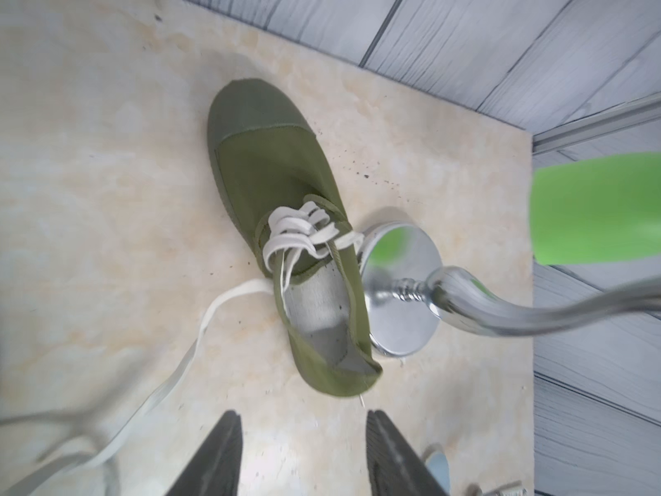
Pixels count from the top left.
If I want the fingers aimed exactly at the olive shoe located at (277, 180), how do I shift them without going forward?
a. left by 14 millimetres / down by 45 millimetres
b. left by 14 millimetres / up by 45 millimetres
b.
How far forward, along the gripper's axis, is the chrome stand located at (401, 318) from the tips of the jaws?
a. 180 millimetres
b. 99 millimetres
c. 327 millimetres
a.
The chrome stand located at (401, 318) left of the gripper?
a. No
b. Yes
a.
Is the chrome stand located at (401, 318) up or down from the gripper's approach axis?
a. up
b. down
b.
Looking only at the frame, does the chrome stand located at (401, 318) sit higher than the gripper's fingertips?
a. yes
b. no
a.
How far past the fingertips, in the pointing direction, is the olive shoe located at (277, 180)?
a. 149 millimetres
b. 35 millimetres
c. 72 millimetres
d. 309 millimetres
a.
